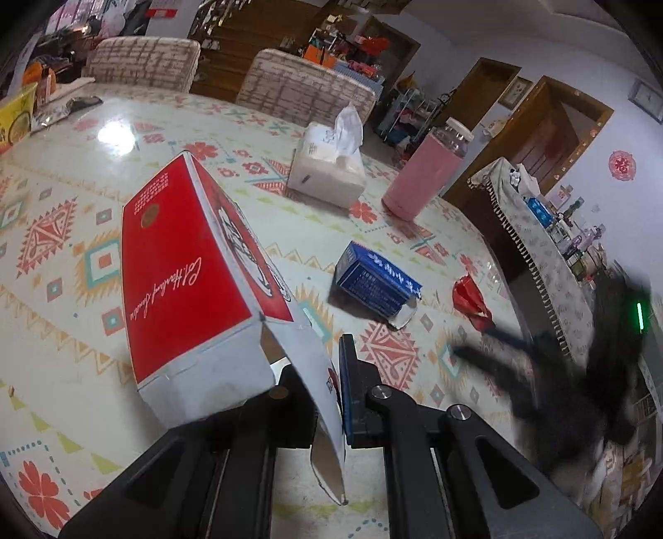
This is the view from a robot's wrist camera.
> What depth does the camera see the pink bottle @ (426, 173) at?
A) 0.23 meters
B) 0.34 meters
B) 0.34 meters
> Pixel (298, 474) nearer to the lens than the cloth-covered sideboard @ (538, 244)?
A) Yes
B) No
A) Yes
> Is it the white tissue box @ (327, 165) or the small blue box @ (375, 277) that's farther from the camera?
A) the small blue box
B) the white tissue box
B) the white tissue box
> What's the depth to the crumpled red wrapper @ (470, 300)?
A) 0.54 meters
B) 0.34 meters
B) 0.34 meters
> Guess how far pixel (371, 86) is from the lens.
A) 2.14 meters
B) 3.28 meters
A) 2.14 meters
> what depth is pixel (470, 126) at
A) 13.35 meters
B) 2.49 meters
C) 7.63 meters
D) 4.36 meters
B) 2.49 meters
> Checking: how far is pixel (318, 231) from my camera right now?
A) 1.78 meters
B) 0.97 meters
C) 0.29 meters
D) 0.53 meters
C) 0.29 meters
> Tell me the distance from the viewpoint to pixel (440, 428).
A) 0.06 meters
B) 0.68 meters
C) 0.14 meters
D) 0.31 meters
A) 0.06 meters
